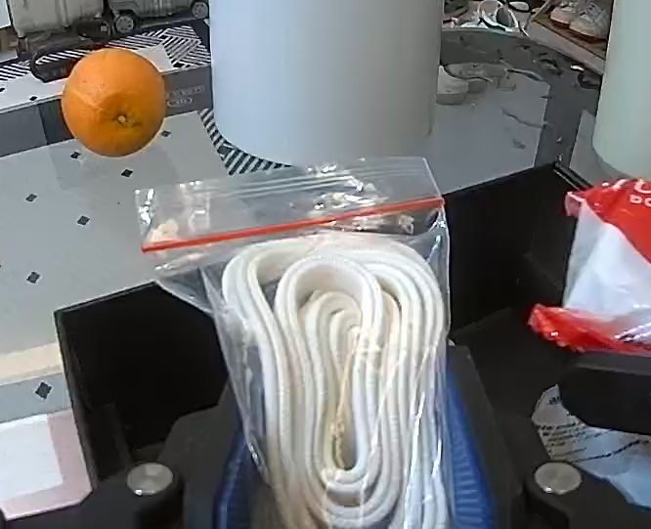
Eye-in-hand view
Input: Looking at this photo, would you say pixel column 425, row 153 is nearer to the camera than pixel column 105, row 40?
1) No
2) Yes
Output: 2) Yes
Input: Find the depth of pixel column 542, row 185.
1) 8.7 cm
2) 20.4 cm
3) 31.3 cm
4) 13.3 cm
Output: 2) 20.4 cm
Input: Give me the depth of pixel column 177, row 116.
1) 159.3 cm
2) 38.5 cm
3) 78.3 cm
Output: 2) 38.5 cm
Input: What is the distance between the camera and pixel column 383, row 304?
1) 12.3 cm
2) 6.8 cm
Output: 1) 12.3 cm
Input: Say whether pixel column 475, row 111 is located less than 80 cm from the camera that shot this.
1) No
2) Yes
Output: 2) Yes
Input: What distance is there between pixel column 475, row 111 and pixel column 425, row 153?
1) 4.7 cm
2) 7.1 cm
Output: 2) 7.1 cm
